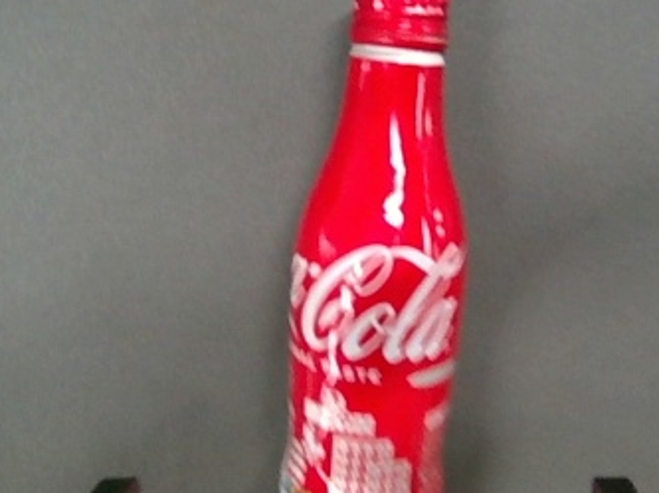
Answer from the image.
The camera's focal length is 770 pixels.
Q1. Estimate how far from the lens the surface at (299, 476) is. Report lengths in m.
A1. roughly 0.229 metres

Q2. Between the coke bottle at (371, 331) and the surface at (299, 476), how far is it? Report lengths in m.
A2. roughly 0.053 metres

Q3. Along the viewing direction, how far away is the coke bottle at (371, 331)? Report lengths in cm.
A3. roughly 20.8 centimetres

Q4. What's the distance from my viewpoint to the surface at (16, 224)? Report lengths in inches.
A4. roughly 10.0 inches

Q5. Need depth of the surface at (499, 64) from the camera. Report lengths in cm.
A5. roughly 23.9 centimetres

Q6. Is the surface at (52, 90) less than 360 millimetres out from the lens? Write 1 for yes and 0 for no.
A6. 1

